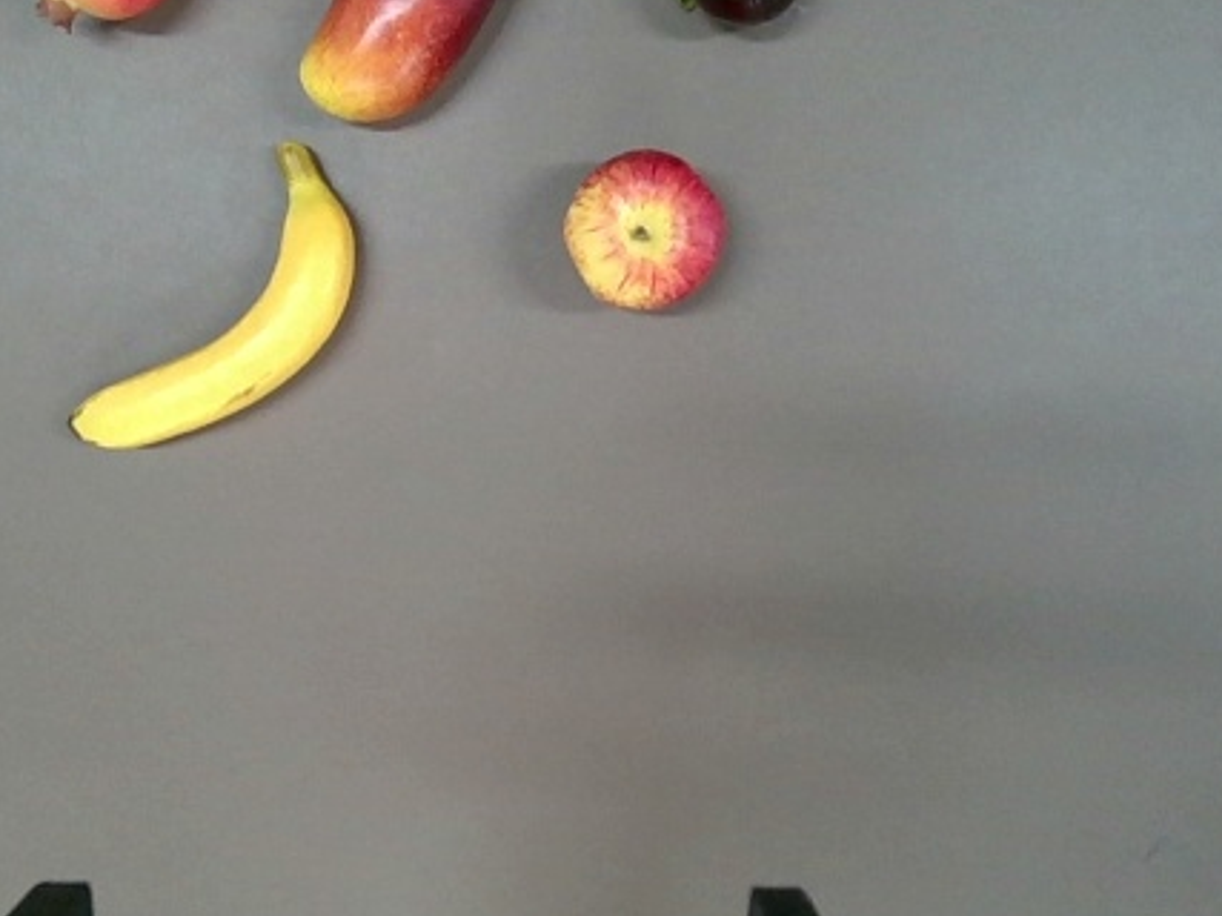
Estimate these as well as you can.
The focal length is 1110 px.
Is the apple at (x=642, y=224) more than 0.04 metres in width? True or false?
true
How far into the scene is the apple at (x=642, y=224), counting from the camera?
0.512 metres, roughly.
distance from camera to the banana?
Roughly 0.564 metres from the viewpoint.
